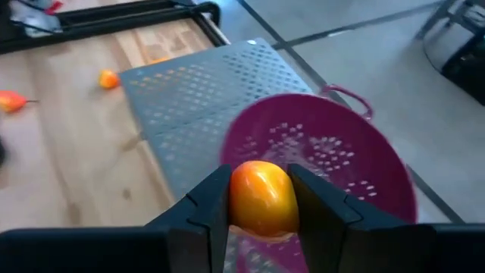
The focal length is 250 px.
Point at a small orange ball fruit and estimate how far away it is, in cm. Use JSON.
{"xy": [261, 199], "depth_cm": 8.4}
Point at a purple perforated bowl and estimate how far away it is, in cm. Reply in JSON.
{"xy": [333, 156], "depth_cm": 23.5}
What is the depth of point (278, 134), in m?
0.238
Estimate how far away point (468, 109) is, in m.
1.922
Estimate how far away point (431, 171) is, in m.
1.537
